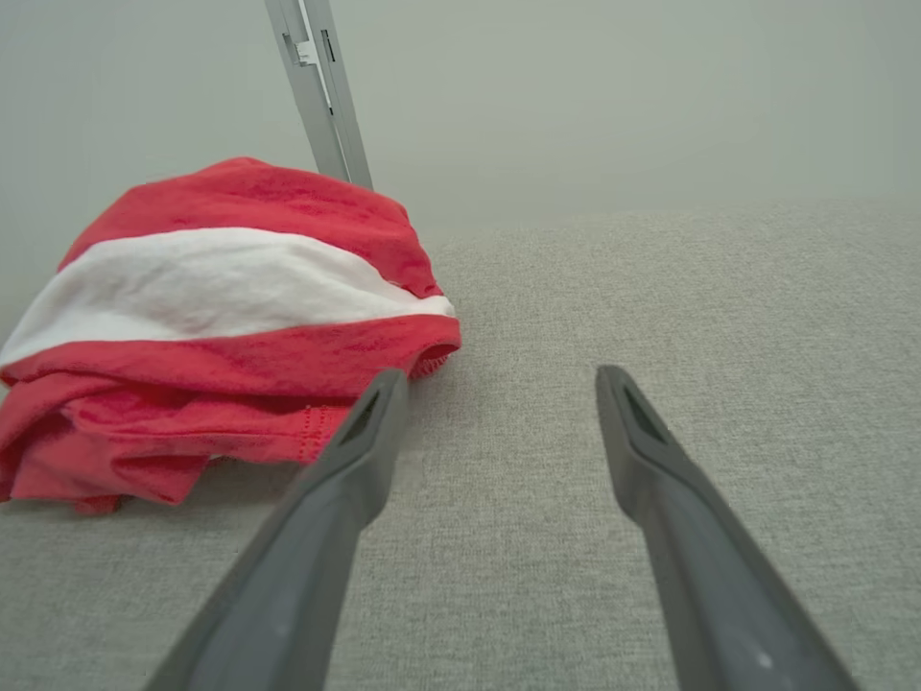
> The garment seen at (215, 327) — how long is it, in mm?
Around 166 millimetres
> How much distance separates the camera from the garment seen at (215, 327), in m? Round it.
Around 0.16 metres
